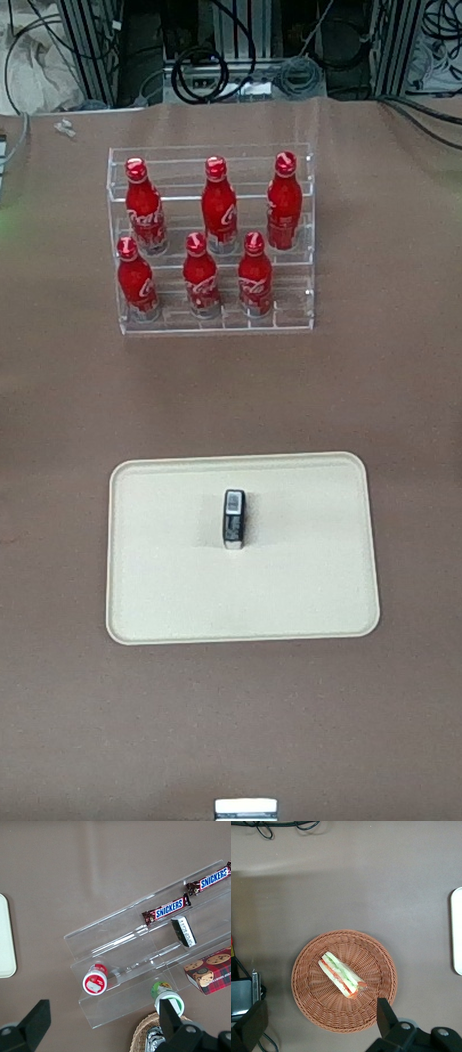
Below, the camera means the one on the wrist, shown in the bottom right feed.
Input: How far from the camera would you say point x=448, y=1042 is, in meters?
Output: 0.089 meters
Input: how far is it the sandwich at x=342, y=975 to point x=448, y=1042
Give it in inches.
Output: 15.7 inches
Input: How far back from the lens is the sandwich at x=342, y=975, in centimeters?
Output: 48.1 centimeters
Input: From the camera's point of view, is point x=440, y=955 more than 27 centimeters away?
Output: yes
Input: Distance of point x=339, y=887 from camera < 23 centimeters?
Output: no
